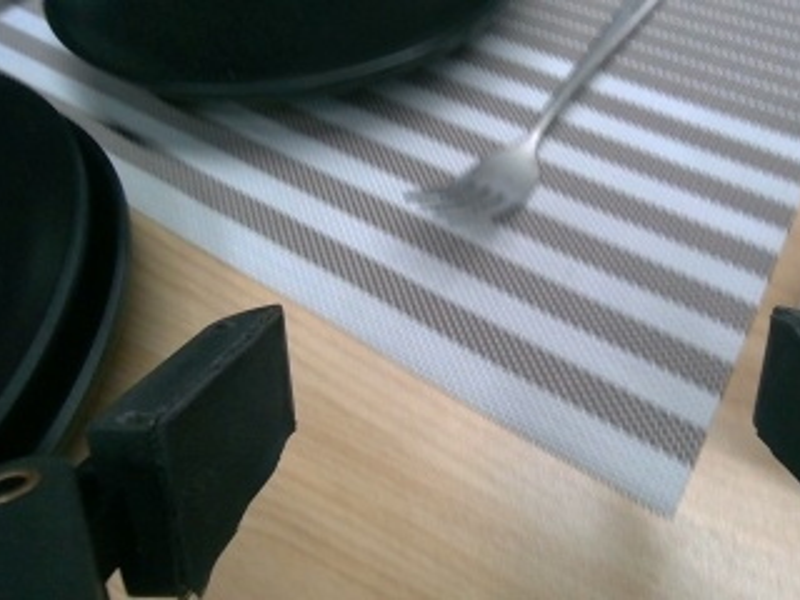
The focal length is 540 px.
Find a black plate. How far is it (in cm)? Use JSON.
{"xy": [196, 48], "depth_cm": 22.9}
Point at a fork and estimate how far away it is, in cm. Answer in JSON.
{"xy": [488, 193], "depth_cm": 19.3}
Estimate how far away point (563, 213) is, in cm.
18.8
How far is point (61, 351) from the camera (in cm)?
13.0
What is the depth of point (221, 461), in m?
0.071
